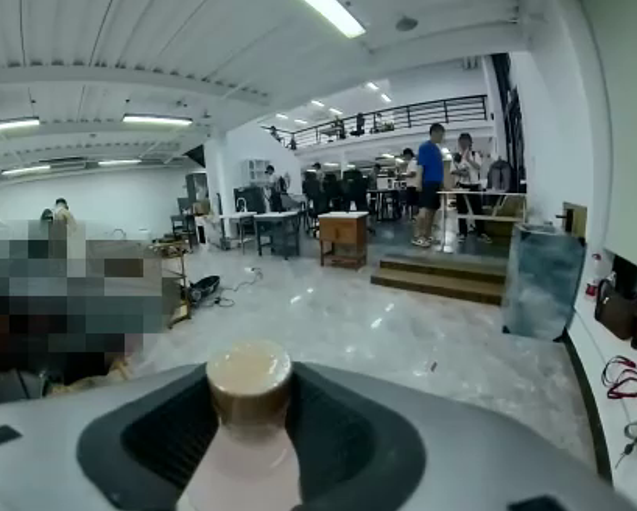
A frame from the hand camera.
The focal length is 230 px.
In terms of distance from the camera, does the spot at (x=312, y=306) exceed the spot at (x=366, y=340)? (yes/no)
yes

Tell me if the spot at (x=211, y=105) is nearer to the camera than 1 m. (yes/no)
no

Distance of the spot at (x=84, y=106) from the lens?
That's 1.94 m.

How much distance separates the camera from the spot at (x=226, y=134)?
The camera is 4.49 m from the spot at (x=226, y=134).

